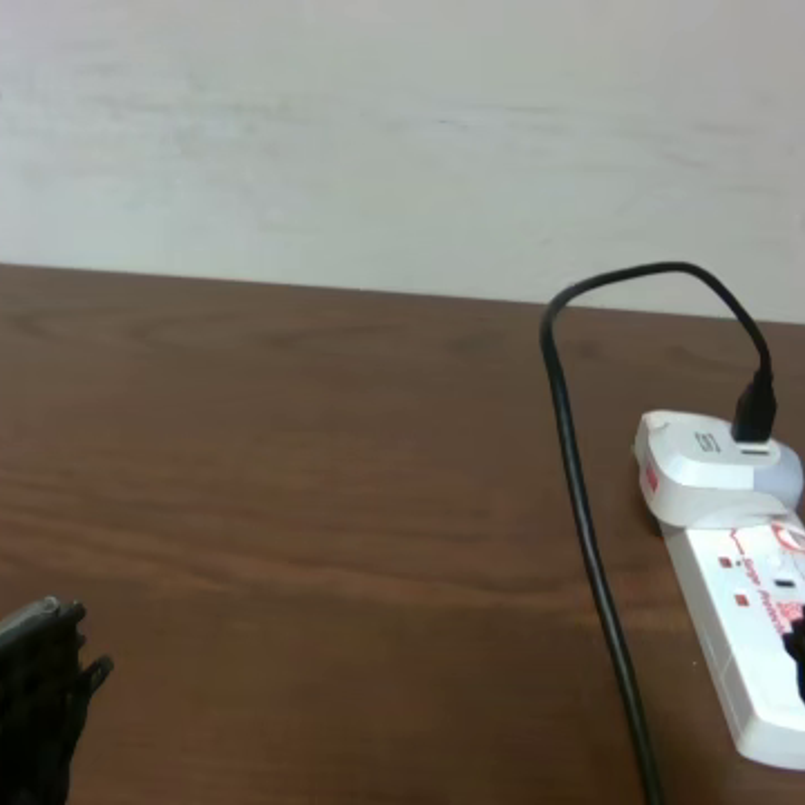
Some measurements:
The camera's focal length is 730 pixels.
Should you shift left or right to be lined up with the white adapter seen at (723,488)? right
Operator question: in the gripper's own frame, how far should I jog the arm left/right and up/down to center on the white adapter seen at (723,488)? right: 133 millimetres and down: 102 millimetres
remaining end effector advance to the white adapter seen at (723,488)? 210 millimetres
